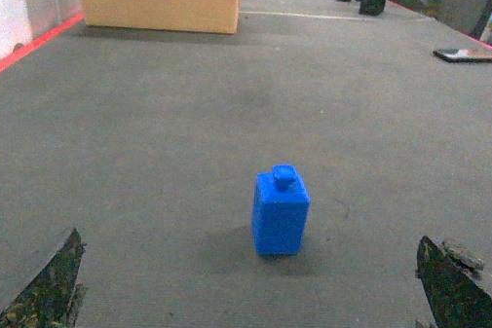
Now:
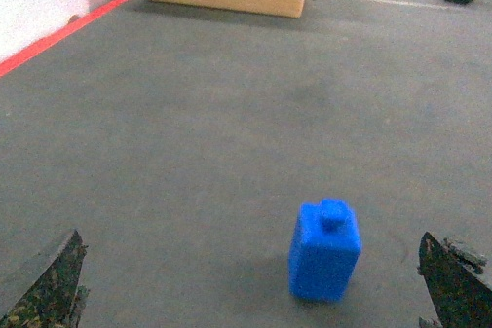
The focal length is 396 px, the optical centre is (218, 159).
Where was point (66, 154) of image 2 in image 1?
[34, 164]
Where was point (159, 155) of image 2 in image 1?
[123, 157]
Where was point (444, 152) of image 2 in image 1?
[371, 133]
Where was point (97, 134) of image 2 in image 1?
[61, 145]
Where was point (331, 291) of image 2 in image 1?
[290, 244]
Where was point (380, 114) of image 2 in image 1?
[314, 108]
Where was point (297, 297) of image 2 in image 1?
[263, 254]
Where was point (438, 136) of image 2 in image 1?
[365, 121]
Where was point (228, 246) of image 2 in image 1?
[198, 223]
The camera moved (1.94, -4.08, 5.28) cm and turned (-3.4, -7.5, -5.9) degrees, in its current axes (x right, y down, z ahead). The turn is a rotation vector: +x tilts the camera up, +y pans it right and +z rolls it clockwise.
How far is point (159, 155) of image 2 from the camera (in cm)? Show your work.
Same point in image 1: (123, 157)
Lens distortion: small
Corrected for the turn = (123, 157) rotated by (3.4, 7.5, 5.9) degrees = (178, 127)
Shift in y = 127 − 155 = -28 px
Pixels from centre = 127 − 159 = -32 px
Depth = (focal length × move down − pixels from centre × move ahead) / shift = (396 × (-4.08) − (-32) × 5.28) / (-28) = (-1615.68 − (-168.96)) / (-28) = -1446.72 / (-28) = 51.7 cm
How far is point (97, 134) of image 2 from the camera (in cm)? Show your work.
Same point in image 1: (61, 145)
Lens distortion: small
Corrected for the turn = (61, 145) rotated by (3.4, 7.5, 5.9) degrees = (121, 110)
Shift in x = 121 − 97 = 24 px
Pixels from centre = 121 − 218 = -97 px
Depth = (focal length × move right − pixels from centre × move ahead) / shift = (396 × 1.94 − (-97) × 5.28) / 24 = (768.24 − (-512.16)) / 24 = 1280.4 / 24 = 53.4 cm
